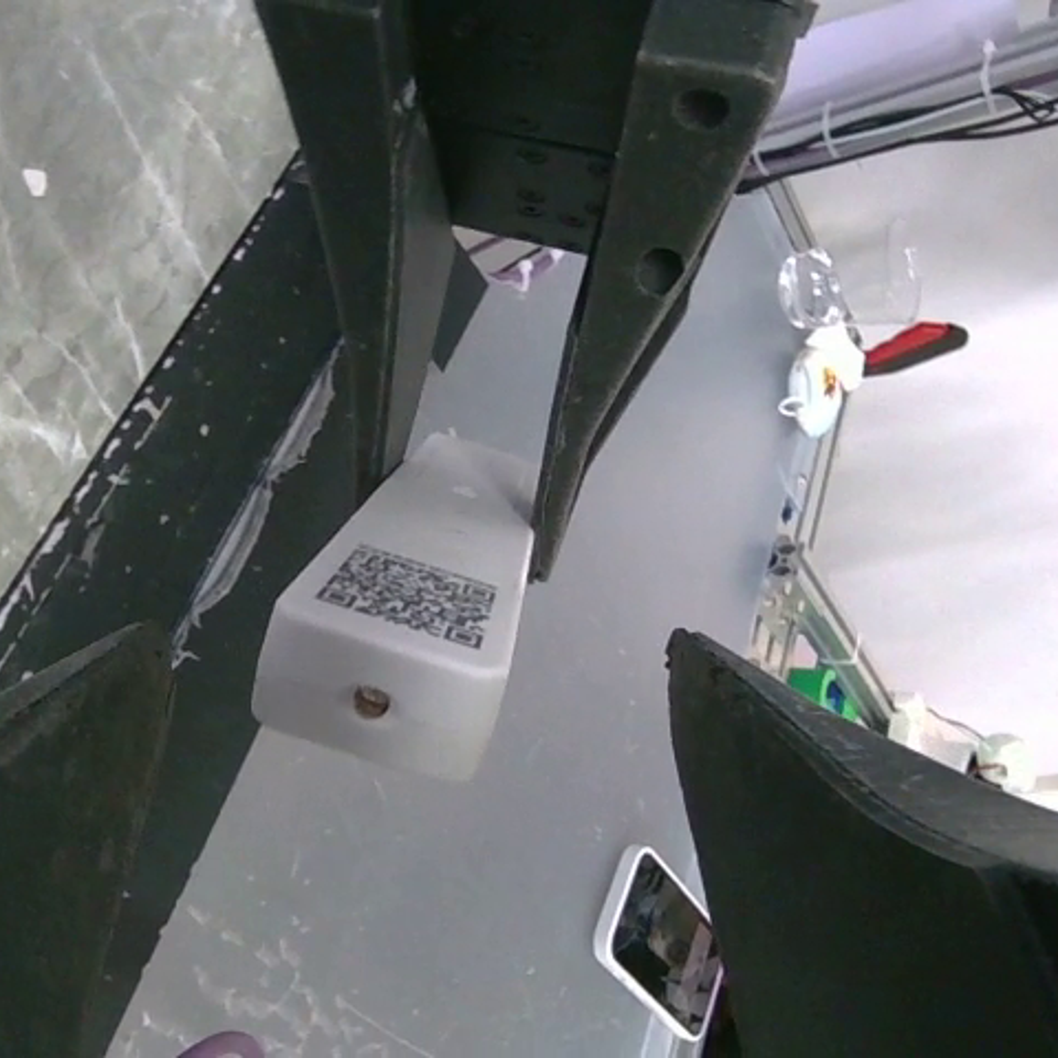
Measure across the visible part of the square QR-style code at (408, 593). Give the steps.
Physical size ≈ 2.5 cm
Edge pixels: (337, 571), (488, 619)
Size in the image = √((488 - 337)² + (619 - 571)²) = 158 px
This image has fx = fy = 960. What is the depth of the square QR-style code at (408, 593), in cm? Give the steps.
Depth = focal length × physical size / size in the image = 960 × 2.5 / 158 = 15.2 cm
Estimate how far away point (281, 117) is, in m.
0.422
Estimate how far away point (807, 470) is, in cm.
83.8
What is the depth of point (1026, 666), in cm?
164.4
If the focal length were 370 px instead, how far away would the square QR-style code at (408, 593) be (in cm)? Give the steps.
Depth = focal length × physical size / size in the image = 370 × 2.5 / 158 = 5.9 cm
